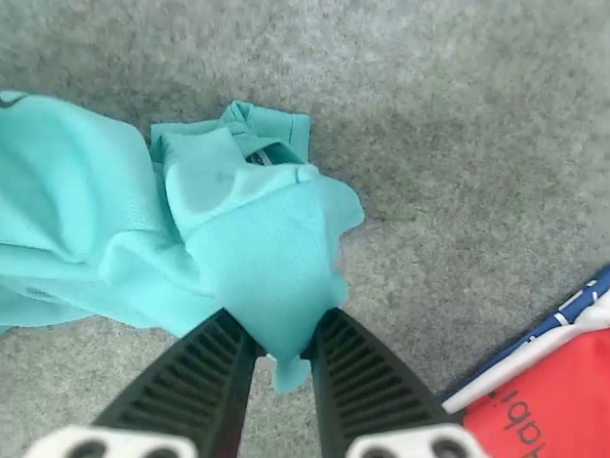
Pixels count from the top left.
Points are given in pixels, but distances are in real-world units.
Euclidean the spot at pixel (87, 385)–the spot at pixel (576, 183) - 310 mm.
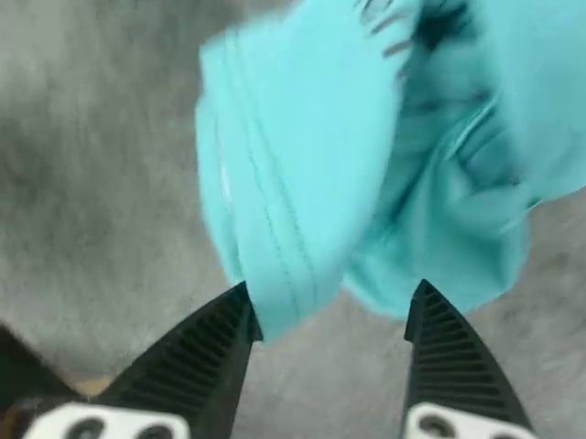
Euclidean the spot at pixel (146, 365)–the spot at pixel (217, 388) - 16 mm.
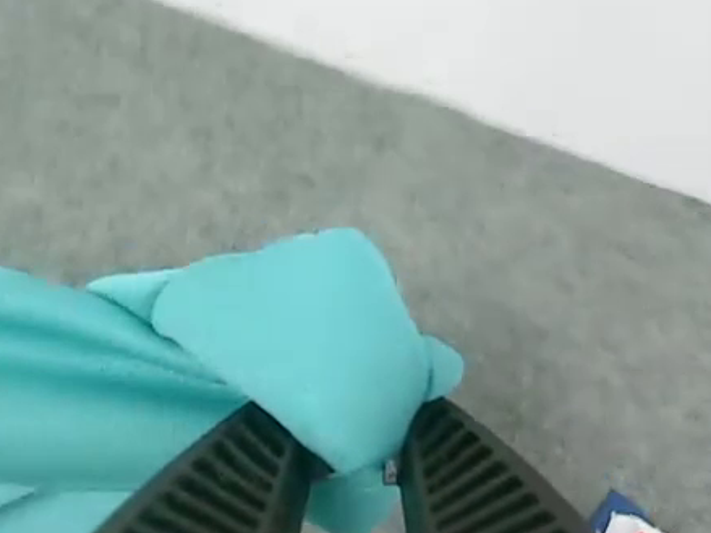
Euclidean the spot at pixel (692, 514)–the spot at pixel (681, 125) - 249 mm.
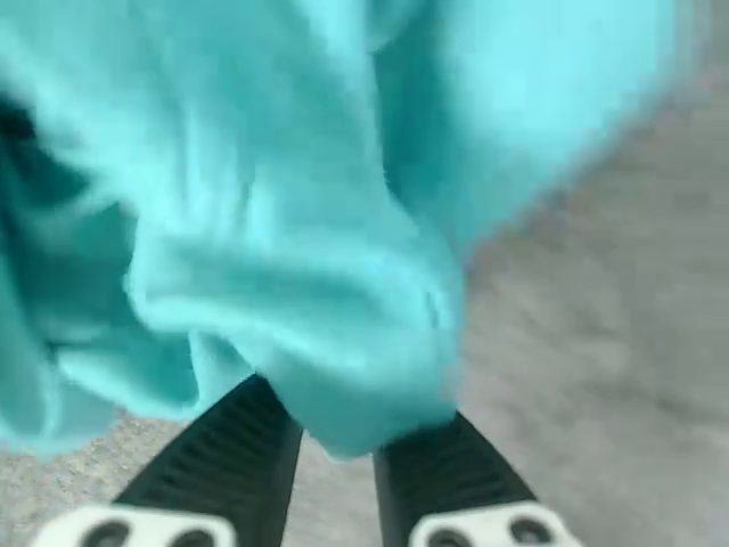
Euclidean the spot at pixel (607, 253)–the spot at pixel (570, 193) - 21 mm.
